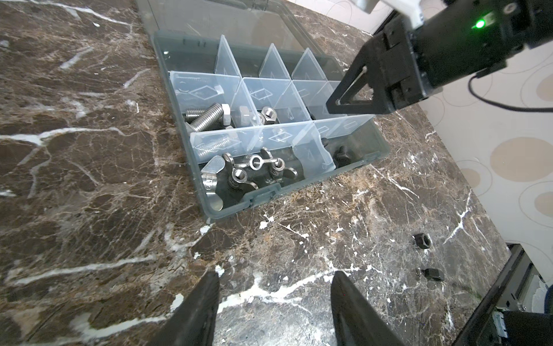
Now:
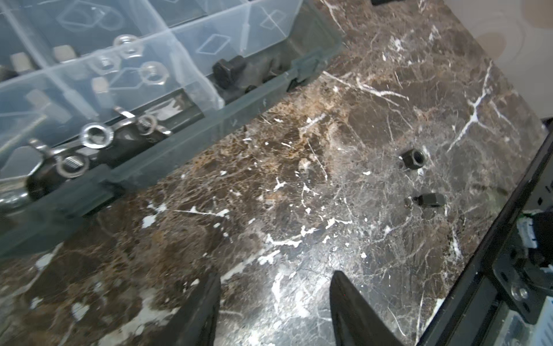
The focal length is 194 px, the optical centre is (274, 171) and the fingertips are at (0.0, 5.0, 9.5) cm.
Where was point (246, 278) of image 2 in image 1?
[316, 287]
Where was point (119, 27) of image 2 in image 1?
[265, 102]
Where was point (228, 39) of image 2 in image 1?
[327, 129]
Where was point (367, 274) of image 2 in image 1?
[390, 316]
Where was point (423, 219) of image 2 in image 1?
[427, 288]
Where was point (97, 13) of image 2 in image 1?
[265, 95]
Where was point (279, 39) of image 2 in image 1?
[346, 134]
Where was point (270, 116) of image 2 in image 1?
[336, 180]
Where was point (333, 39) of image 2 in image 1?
[383, 147]
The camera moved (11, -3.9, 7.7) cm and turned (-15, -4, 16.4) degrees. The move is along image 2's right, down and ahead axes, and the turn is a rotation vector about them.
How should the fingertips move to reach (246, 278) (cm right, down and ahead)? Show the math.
Same point in image 1: (316, 287)
Lens distortion: small
Corrected for the turn = (316, 287) rotated by (15, 4, -16.4) degrees = (347, 212)
Parallax in x = 347 - 246 = 101 px
Pixels from centre = 347 - 274 = 73 px
Depth = (focal length * move right - pixels from centre * move ahead) / parallax = (194 * 11 - 73 * 7.7) / 101 = (2134 - 562.1) / 101 = 1571.9 / 101 = 15.6 cm
Right of the camera ~ -2.2 cm
Down from the camera ~ 8.1 cm
Offset = (right, down, depth) - fingertips = (-2.2, 8.1, 15.6) - (0.0, 5.0, 9.5) = (-2.2, 3.1, 6.1) cm
If I closed now, would that point be between the fingertips? no
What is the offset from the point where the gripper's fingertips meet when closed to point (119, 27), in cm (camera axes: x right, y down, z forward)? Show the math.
Same point in image 1: (265, 102)
Lens distortion: small
Corrected for the turn = (265, 102) rotated by (15, 4, -16.4) degrees = (249, 43)
Parallax in x = 249 - 119 = 130 px
Pixels from centre = 249 - 274 = -25 px
Depth = (focal length * move right - pixels from centre * move ahead) / parallax = (194 * 11 - (-25) * 7.7) / 130 = (2134 - (-192.5)) / 130 = 2326.5 / 130 = 17.9 cm
Right of the camera ~ -14.3 cm
Down from the camera ~ -12.6 cm
Offset = (right, down, depth) - fingertips = (-14.3, -12.6, 17.9) - (0.0, 5.0, 9.5) = (-14.3, -17.6, 8.4) cm
If I closed now, would that point be between the fingertips? no
